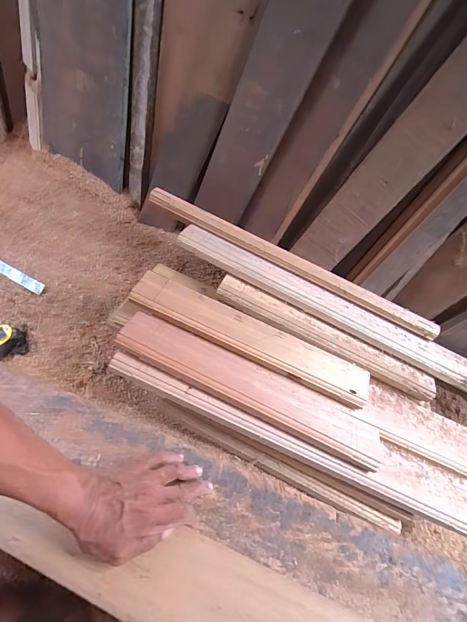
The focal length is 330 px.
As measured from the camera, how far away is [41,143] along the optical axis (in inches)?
41.10

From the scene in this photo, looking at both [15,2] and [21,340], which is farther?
[15,2]

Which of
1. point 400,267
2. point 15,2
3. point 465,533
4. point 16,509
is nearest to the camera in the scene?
point 16,509

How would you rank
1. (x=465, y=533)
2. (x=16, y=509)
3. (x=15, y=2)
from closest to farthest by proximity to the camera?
(x=16, y=509)
(x=465, y=533)
(x=15, y=2)

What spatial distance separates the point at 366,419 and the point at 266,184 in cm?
54.8

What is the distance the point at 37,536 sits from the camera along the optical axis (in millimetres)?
398

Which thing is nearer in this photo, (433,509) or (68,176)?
(433,509)

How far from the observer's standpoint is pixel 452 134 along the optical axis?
0.552 metres

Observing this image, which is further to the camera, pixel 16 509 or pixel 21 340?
pixel 21 340

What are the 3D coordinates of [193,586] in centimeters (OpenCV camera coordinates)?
(-4.5, 31.1, 37.5)

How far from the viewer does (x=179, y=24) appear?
684 millimetres

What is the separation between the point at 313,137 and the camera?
658 mm

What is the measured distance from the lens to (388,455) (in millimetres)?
627

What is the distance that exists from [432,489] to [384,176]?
23.32 inches

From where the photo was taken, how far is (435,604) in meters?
0.400

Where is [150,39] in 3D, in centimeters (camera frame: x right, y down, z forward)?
(-18.3, -59.8, 72.4)

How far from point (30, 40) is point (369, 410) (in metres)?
1.248

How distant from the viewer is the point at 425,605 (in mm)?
399

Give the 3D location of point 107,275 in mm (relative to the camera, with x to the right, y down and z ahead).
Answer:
(-333, -96, 874)

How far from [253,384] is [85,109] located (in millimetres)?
839

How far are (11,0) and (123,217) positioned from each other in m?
0.654

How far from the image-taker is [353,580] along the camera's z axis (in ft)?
1.351

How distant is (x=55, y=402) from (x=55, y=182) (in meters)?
0.730
